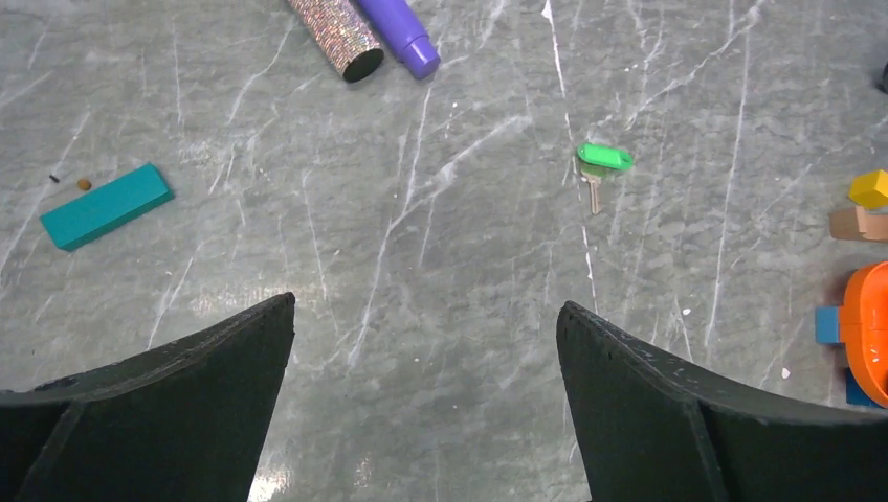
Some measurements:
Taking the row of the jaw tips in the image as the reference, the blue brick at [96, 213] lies above it.
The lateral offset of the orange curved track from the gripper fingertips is 0.360 m right.
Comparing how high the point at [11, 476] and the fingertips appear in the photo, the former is lower.
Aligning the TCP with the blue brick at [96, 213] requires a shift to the left.
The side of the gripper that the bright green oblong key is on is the right.
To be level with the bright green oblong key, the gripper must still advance 0.227 m.
